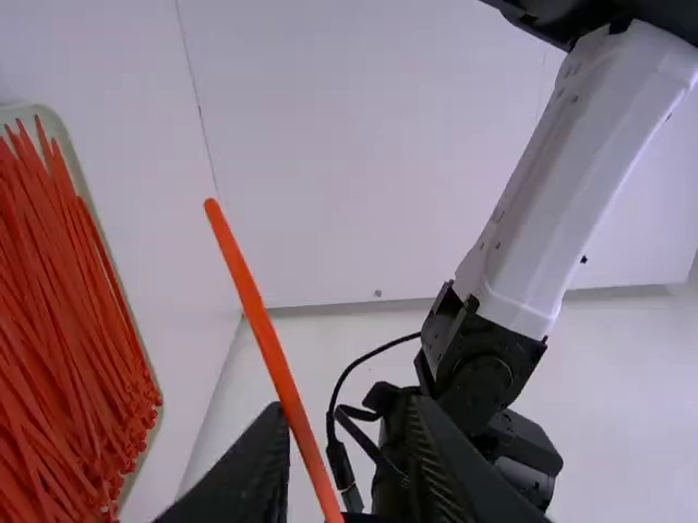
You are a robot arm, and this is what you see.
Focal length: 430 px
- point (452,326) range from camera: 11 inches.
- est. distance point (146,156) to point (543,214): 19 inches.
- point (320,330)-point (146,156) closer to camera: Point (146,156).
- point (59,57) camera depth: 15 inches.
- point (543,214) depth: 10 inches.
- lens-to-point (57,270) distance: 14 inches.
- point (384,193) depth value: 33 inches.
